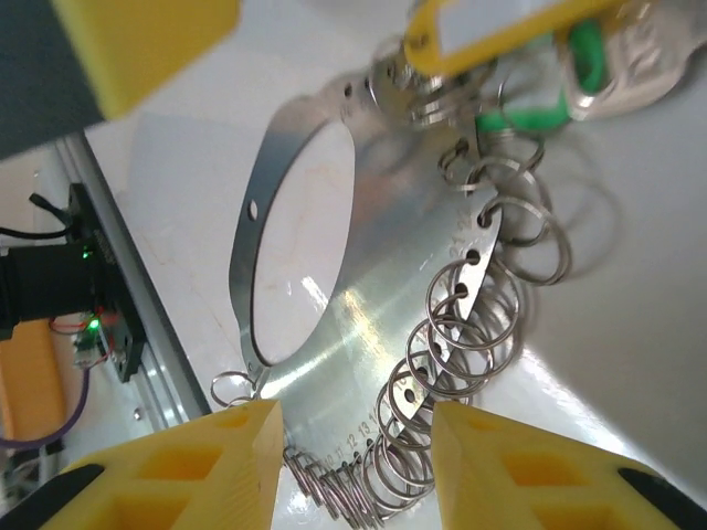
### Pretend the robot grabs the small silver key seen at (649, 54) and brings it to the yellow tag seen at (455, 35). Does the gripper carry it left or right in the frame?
Left

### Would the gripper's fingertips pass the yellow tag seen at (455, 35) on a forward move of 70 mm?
Yes

